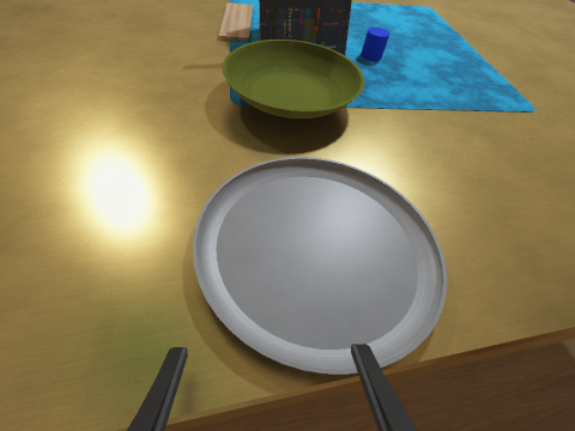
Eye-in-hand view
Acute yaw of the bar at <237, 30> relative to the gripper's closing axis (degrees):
88
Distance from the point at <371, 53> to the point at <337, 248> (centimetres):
26.8
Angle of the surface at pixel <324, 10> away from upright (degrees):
18
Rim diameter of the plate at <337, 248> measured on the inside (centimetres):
14.3
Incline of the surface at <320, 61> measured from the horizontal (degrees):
46
